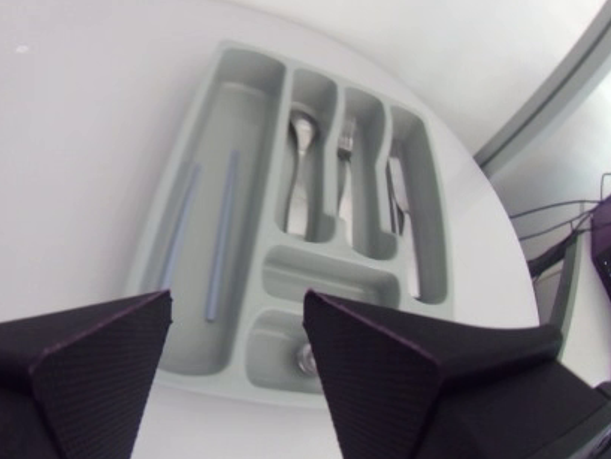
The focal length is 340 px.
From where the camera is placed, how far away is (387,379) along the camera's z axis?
0.226ft

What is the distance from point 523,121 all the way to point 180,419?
2.051 feet

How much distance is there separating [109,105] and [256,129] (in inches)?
6.67

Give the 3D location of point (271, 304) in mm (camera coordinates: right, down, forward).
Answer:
(-24, 53, 239)

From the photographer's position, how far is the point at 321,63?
0.50 metres

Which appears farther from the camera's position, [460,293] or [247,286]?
[460,293]

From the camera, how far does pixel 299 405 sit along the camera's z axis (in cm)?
22.2

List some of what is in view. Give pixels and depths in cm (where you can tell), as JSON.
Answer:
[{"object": "blue stick", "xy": [221, 235], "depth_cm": 29.0}, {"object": "organizer", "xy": [188, 183], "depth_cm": 30.2}, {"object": "small spoon", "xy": [304, 353]}]

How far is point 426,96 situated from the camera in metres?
0.71

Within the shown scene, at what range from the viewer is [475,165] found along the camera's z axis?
0.54 m

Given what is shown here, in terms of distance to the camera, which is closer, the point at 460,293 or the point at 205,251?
the point at 205,251

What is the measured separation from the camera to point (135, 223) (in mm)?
264

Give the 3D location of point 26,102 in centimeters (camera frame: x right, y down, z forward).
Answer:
(-30.8, -14.3, 26.6)

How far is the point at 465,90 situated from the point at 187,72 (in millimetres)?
620

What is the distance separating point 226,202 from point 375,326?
0.25 m

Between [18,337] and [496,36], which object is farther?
[496,36]

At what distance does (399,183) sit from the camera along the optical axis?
16.48 inches

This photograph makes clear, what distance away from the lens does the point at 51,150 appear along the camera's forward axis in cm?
25.8
